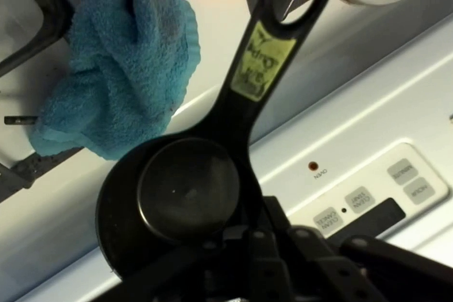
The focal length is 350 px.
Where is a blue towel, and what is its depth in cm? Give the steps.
Location: (110, 107)
Endpoints: (70, 62), (181, 102)
Size in pixels = sqrt((181 - 70)^2 + (102 - 62)^2) = 118 px
Real size ≈ 8.9 cm
Distance from the camera = focal length * real size / size in pixels = 350 * 8.9 / 118 = 26.4 cm
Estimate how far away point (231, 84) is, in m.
0.143
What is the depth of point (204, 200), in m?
0.173
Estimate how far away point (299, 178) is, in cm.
28.9
